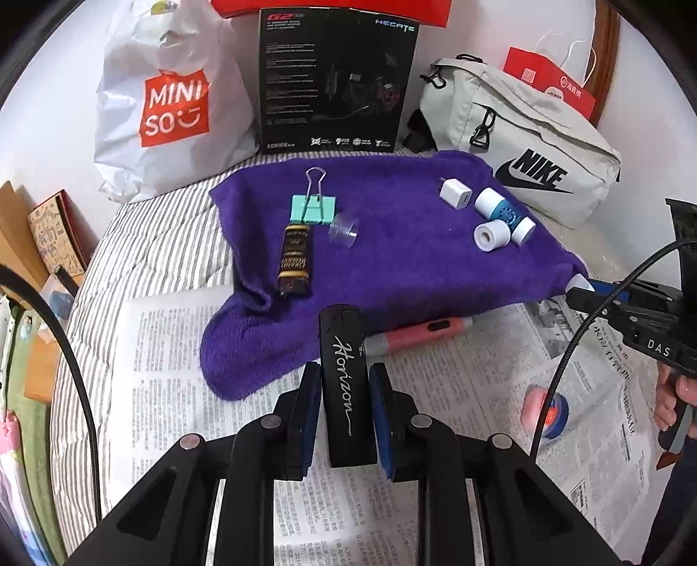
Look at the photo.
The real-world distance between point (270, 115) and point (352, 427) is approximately 38.0 cm.
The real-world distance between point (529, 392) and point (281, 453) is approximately 19.7 cm.
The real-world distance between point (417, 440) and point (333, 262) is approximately 17.3 cm.
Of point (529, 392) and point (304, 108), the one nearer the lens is point (529, 392).
